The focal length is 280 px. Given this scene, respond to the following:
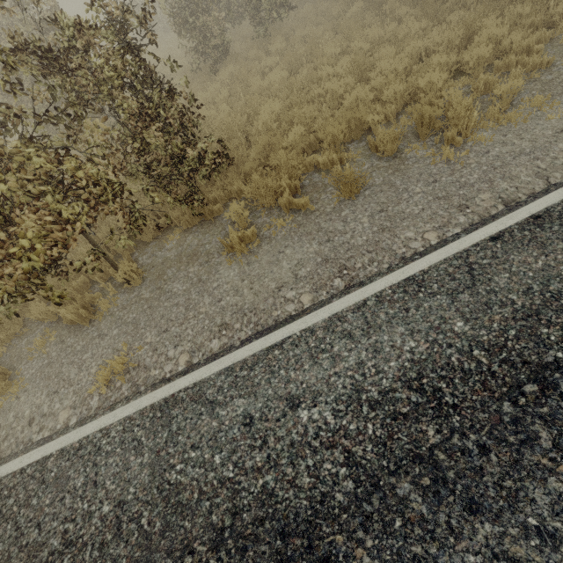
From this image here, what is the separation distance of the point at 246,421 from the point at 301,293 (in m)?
1.84

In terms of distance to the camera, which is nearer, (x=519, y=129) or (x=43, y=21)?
(x=519, y=129)

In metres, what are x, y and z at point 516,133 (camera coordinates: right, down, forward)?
(3.90, -2.46, 4.66)

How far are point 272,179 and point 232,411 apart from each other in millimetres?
4051

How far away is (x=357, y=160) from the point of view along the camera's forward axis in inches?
218

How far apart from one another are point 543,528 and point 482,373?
3.68 ft

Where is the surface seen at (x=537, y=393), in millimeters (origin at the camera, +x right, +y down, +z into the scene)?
(2256, 987, 2477)

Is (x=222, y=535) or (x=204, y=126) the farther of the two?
(x=204, y=126)

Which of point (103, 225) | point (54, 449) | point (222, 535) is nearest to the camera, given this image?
point (222, 535)

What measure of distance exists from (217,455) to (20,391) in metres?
4.09

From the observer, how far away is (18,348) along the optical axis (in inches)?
213

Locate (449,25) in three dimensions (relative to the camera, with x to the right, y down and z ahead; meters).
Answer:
(4.31, -6.56, 7.20)

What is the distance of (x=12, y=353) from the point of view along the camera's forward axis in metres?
5.38

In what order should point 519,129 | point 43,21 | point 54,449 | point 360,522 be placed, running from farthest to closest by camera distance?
point 43,21, point 519,129, point 54,449, point 360,522

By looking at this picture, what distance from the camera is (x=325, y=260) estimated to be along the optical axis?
4355 millimetres

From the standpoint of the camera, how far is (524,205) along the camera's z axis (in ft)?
12.1

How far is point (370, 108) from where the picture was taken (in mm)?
6270

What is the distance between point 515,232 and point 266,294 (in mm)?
3342

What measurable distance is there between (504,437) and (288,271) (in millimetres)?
3116

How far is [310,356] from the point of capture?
3.36 meters

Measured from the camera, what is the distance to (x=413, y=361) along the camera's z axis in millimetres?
2953

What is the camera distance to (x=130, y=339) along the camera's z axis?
465 centimetres
